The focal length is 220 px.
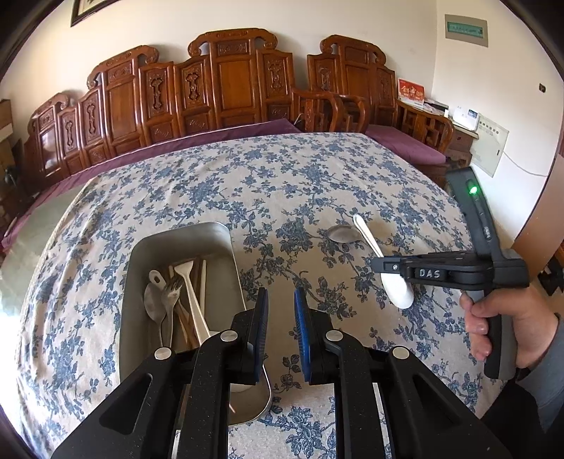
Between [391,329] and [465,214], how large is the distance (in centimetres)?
14.3

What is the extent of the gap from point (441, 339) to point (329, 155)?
47.8cm

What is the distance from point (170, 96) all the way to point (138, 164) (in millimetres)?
734

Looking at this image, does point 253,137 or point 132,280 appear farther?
point 253,137

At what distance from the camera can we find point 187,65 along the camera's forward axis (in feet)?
2.784

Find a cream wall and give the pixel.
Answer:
[317,21]

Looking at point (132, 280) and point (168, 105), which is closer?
point (132, 280)

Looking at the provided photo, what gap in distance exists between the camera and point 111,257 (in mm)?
270

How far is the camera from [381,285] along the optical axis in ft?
0.804

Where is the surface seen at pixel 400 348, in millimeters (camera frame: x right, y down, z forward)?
(45, 41, 65)

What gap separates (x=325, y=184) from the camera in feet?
1.327

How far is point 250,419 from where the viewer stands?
106 millimetres

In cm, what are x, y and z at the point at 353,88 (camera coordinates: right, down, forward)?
(47.8, -101.3, 113.1)

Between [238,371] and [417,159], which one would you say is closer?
[238,371]

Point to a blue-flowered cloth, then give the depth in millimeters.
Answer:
[282,176], 432 millimeters

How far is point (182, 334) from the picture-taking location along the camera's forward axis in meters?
0.196

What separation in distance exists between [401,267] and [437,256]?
40 mm

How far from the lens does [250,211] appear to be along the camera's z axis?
1.135ft

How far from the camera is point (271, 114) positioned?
3.729 ft
